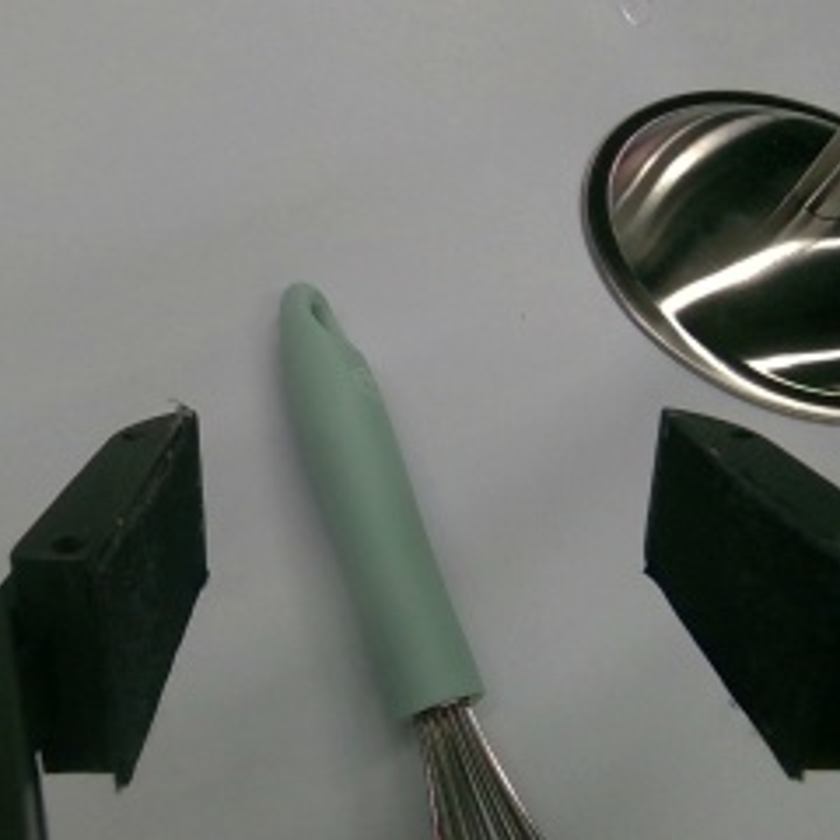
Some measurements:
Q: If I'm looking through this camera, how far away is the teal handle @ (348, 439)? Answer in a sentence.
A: Relative to the camera, the teal handle @ (348, 439) sits at a depth of 19.1 centimeters.
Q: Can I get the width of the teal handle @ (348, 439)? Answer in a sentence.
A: From the image, the width of the teal handle @ (348, 439) is estimated at 2.2 centimeters.
